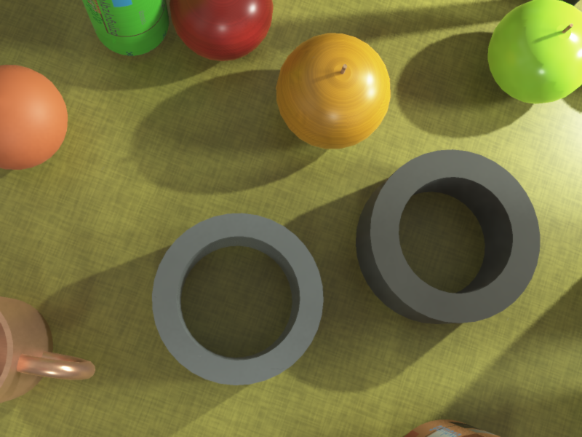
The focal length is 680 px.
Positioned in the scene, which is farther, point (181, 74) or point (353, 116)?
point (181, 74)

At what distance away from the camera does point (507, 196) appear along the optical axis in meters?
0.45

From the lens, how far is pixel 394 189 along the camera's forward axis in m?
0.44

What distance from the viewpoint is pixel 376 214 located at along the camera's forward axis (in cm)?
43.5

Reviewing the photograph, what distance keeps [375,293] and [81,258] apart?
0.20m

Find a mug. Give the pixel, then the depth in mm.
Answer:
[27, 342], 389 mm

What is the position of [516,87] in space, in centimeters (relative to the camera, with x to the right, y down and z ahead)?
(15.6, -9.1, 47.1)

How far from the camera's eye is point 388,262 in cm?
43.1

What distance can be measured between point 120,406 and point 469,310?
9.25 inches

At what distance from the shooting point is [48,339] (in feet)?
1.44

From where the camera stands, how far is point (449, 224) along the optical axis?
1.605ft

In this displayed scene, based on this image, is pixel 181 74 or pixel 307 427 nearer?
pixel 307 427

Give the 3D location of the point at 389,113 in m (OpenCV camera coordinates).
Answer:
(0.072, -0.077, 0.499)

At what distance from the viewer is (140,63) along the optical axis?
48.6cm

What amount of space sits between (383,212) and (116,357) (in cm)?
20.1

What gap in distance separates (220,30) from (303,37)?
8.4 centimetres

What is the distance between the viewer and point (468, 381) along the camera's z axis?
47.2cm
